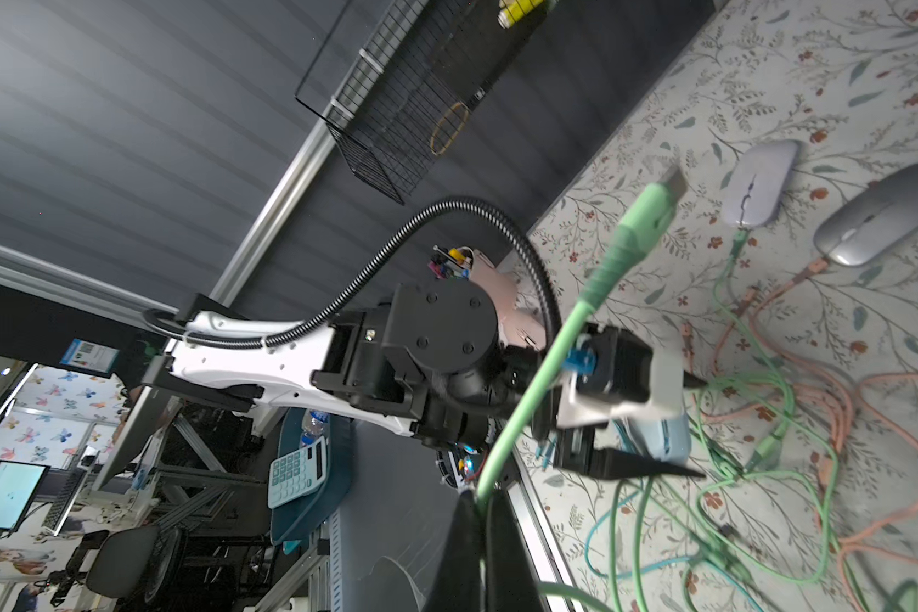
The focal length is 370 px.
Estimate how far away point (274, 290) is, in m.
0.683
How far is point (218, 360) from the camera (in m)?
0.323
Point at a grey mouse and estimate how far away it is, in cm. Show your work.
Position in the image: (839, 239)
Opposite edges: (878, 183), (910, 234)
Size in the image = √((910 − 878)² + (234 − 183)²) = 60 px
Physical size ≈ 5.6 cm
Depth = focal length × physical size ÷ size in the image = 370 × 5.6 ÷ 60 = 34.5 cm
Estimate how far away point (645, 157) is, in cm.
60.0
